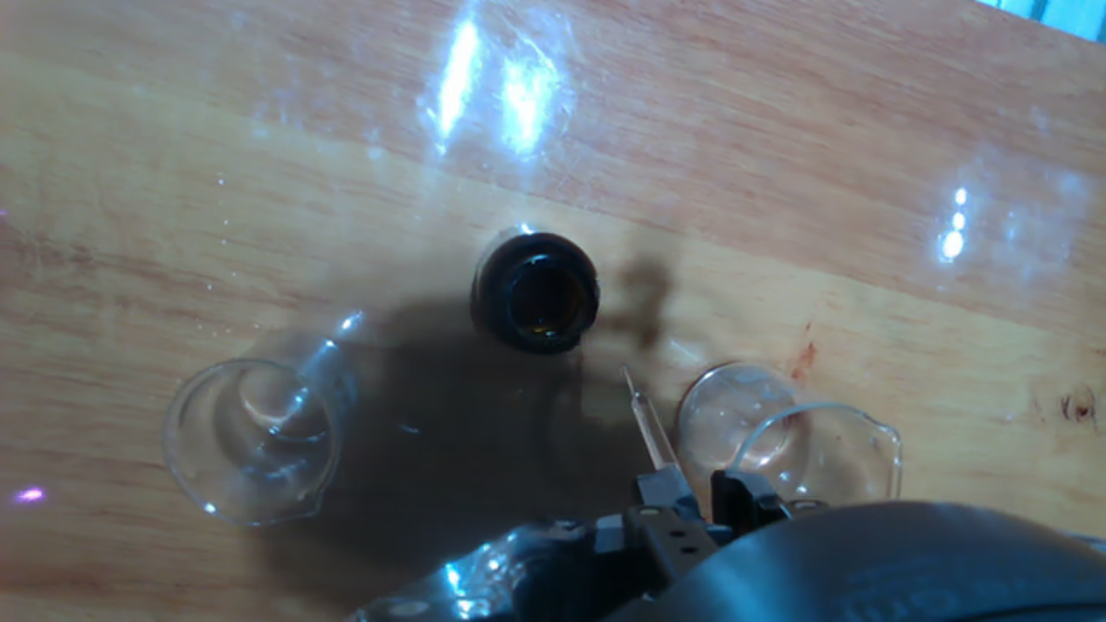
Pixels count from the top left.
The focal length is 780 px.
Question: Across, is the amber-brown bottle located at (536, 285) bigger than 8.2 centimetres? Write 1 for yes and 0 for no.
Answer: 0

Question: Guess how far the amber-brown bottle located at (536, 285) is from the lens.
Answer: Around 32.3 centimetres.

